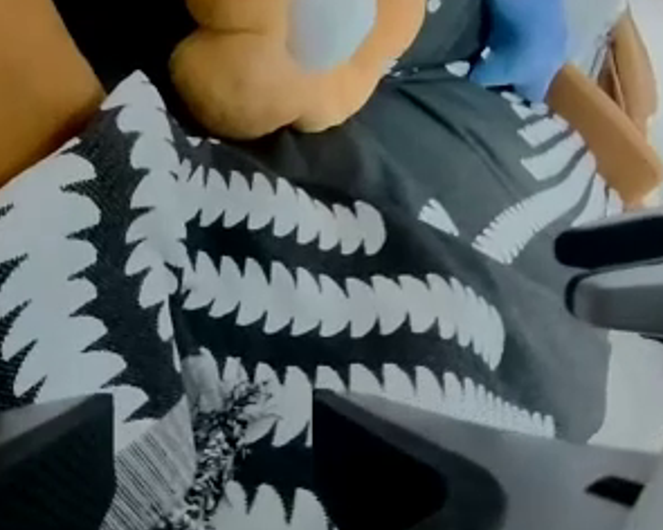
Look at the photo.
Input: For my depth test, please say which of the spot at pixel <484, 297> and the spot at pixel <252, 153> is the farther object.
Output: The spot at pixel <252, 153>
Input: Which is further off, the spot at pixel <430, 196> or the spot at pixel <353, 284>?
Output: The spot at pixel <430, 196>
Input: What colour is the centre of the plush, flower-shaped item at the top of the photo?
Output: The centre of the flower-shaped item is a pale greyish blue.
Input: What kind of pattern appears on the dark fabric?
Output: The dark fabric bears a pattern of pale, fern-like fronds with jagged edges.
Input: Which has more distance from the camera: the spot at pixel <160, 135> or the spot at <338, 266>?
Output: The spot at <338, 266>
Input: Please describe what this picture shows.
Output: The picture shows a black and white leaf-patterned fabric with a plush orange flower-shaped item resting at its top, a blue item behind, and dark gripper parts at the edges of the view.
